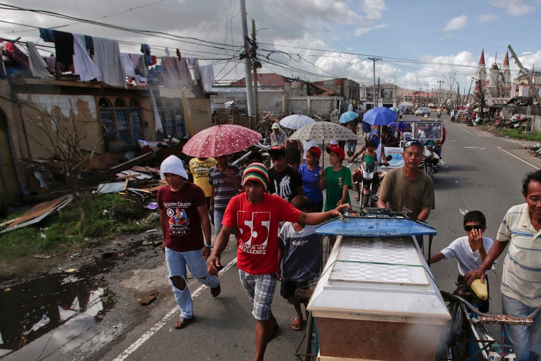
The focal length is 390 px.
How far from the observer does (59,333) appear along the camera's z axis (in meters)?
4.76

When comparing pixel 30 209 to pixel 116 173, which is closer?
pixel 30 209

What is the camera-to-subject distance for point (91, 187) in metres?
11.9

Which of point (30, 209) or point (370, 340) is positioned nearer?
point (370, 340)

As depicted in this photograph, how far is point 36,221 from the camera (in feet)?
29.3

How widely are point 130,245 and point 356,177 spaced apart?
15.0 ft

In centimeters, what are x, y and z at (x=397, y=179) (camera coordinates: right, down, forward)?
(140, -1, 420)

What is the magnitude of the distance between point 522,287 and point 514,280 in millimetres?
74

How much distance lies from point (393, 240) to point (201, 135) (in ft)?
12.5

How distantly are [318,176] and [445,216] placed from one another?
4008 millimetres

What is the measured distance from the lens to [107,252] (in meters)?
7.30

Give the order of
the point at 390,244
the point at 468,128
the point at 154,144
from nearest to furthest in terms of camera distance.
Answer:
the point at 390,244, the point at 154,144, the point at 468,128

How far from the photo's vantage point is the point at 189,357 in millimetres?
3935

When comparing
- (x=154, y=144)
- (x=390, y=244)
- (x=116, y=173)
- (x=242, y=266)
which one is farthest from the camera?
(x=154, y=144)

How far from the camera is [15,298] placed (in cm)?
578

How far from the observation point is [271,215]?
11.7 ft

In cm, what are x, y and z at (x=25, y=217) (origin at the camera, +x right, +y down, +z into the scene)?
(-506, 85, 925)

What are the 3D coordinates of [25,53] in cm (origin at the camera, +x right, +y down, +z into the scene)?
(-665, -342, 1271)

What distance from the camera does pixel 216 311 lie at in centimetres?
486

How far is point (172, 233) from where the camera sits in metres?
4.49

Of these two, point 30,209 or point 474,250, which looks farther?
point 30,209

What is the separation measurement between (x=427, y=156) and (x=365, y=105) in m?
43.1

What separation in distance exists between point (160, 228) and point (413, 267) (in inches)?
275
